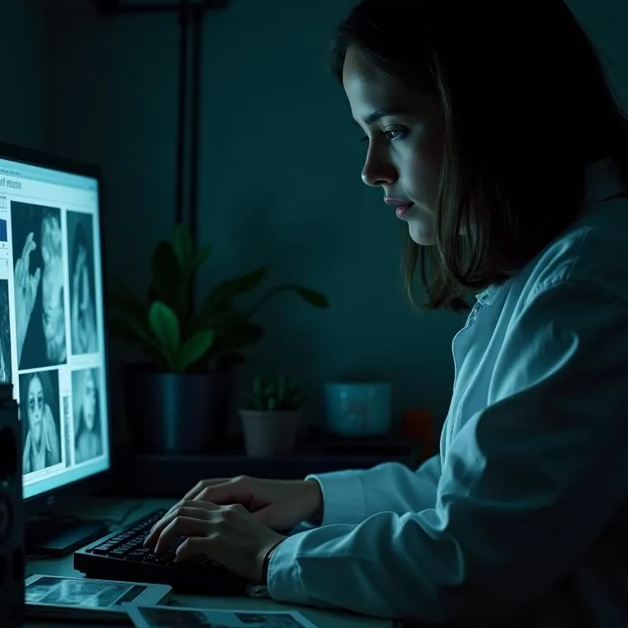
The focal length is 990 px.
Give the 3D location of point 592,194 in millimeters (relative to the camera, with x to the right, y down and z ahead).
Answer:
(294, -127, 1052)

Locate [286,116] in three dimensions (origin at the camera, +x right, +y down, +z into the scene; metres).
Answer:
(-0.05, -0.37, 1.85)

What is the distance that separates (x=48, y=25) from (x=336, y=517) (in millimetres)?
1115

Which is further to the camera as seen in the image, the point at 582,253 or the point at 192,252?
the point at 192,252

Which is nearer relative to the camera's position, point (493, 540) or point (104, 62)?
point (493, 540)

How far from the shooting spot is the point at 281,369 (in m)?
1.86

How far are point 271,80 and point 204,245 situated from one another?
33cm

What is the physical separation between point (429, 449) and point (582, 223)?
2.70 ft

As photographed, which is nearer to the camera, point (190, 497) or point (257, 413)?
point (190, 497)

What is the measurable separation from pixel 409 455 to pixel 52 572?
0.65 m

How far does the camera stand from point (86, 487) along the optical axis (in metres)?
1.40

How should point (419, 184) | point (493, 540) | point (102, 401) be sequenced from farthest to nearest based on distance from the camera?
point (102, 401) → point (419, 184) → point (493, 540)

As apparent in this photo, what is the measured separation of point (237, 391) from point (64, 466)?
57cm

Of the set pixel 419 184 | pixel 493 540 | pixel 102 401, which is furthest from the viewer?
pixel 102 401

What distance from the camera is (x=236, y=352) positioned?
185cm

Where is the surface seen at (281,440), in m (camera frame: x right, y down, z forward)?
(-0.05, 0.20, 1.60)

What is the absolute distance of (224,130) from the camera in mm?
1859

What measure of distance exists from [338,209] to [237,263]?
0.22 meters

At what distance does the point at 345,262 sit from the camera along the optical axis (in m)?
1.84

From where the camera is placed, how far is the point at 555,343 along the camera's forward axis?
0.91 meters

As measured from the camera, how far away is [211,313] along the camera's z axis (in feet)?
5.51

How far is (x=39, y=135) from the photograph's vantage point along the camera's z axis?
181cm

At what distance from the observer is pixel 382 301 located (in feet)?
6.02
